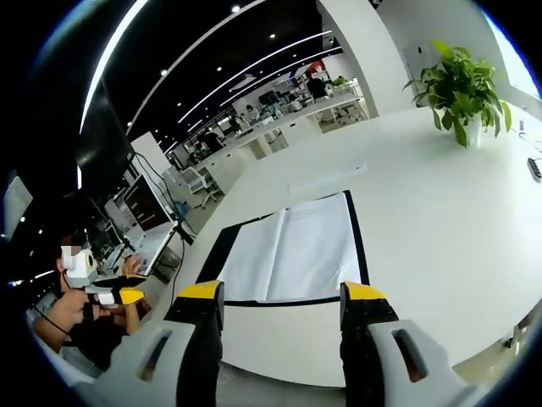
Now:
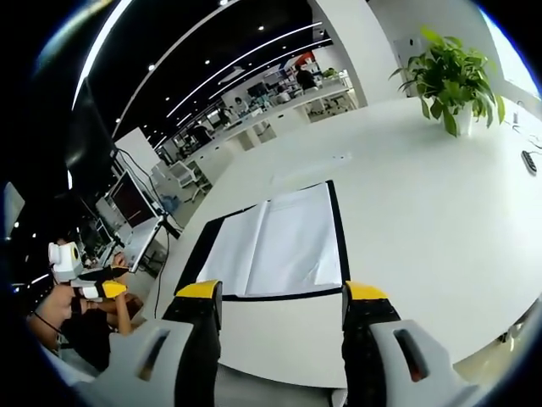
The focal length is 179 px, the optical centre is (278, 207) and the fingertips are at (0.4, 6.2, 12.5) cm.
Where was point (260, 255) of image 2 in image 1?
[280, 263]
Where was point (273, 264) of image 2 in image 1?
[294, 272]
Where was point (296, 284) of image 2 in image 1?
[318, 290]
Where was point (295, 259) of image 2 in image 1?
[316, 266]
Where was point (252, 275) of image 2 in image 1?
[273, 282]
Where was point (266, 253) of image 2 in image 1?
[286, 261]
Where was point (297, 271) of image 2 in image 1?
[318, 278]
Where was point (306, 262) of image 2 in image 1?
[327, 269]
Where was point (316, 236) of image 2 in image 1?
[336, 244]
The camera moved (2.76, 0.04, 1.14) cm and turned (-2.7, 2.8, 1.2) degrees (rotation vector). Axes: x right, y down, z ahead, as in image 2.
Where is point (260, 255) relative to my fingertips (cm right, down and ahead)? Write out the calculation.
Match in image 1: (280, 263)
Lens distortion: too large to triangulate
Estimated depth: about 38.3 cm
Right of the camera: about -3.9 cm
Down from the camera: about 10.7 cm
From the fingertips = (right, down, depth) - fingertips = (-3.9, 10.7, 38.3) - (0.4, 6.2, 12.5) = (-4.3, 4.5, 25.8) cm
Between the fingers? no
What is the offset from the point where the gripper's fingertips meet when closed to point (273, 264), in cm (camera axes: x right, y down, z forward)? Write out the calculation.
Match in image 1: (294, 272)
Lens distortion: too large to triangulate
Estimated depth: about 34.5 cm
Right of the camera: about -0.9 cm
Down from the camera: about 11.6 cm
From the fingertips = (right, down, depth) - fingertips = (-0.9, 11.6, 34.5) - (0.4, 6.2, 12.5) = (-1.3, 5.4, 22.0) cm
Between the fingers? no
